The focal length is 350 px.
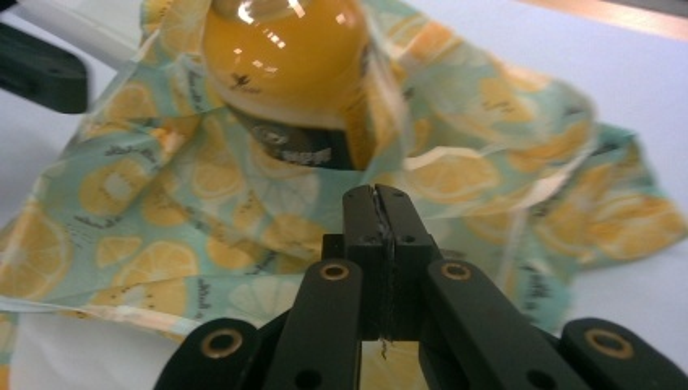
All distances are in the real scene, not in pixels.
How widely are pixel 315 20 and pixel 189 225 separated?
0.489ft

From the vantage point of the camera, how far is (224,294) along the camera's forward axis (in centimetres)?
17.1

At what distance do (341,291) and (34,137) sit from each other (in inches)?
14.01

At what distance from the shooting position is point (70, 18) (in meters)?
0.38

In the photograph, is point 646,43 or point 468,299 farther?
point 646,43

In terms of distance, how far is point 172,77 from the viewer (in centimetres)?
19.3

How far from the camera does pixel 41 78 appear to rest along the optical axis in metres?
0.16

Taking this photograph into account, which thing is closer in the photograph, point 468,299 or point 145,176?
point 468,299

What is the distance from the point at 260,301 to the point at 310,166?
0.232 feet

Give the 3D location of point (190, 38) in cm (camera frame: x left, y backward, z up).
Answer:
(8.5, -19.5, 8.7)

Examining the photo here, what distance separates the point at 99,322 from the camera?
0.21m

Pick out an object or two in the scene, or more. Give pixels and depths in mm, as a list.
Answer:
- bottle [284,56]: 108 mm
- cloth [163,212]: 212 mm

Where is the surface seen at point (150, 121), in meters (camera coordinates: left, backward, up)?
(0.112, -0.203, 0.042)

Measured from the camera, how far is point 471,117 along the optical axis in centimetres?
18.4

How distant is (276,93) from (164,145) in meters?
0.12

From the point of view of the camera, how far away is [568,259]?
17.3 centimetres

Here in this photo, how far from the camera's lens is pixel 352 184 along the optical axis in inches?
6.20

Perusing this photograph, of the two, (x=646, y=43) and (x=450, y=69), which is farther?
(x=646, y=43)
